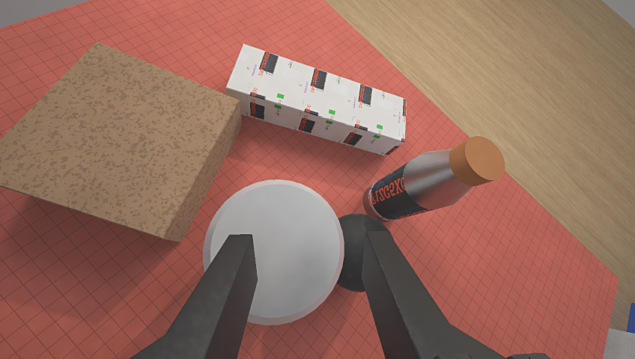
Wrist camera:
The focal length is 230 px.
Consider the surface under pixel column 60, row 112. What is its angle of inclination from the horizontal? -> 0 degrees
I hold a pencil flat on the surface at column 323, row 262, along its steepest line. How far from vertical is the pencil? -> 90 degrees
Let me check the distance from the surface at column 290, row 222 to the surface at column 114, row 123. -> 7 in
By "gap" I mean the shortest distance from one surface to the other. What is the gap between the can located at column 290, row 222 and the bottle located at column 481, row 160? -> 3 in
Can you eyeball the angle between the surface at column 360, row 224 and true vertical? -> 50 degrees
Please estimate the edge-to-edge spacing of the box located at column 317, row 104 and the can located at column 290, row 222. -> 4 in
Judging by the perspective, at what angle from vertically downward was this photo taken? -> 23 degrees
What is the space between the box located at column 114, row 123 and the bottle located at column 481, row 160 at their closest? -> 6 in
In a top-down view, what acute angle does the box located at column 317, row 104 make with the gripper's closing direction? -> 12 degrees
